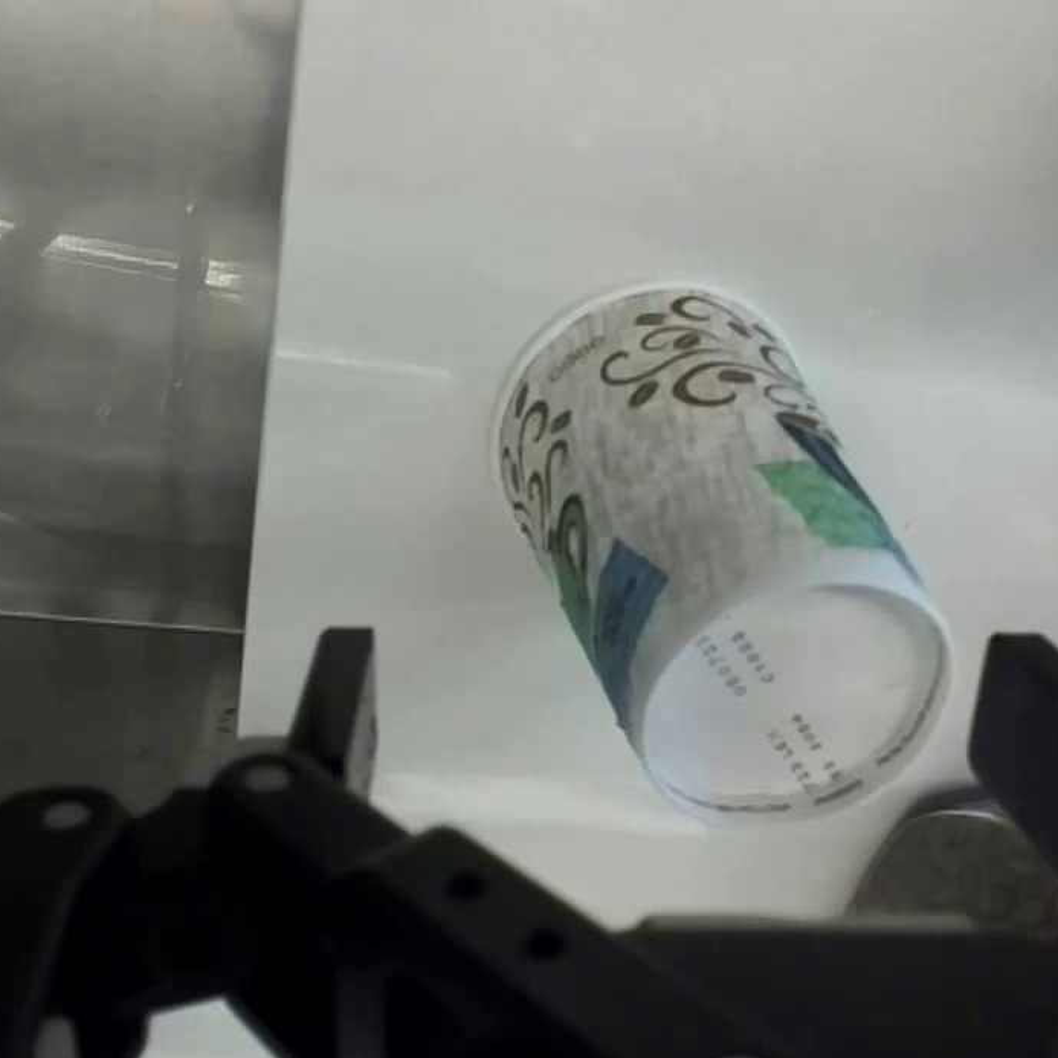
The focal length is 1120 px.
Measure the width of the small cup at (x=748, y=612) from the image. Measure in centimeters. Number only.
6.3

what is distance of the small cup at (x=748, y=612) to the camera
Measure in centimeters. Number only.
19.7

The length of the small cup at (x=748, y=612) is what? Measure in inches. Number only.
5.2

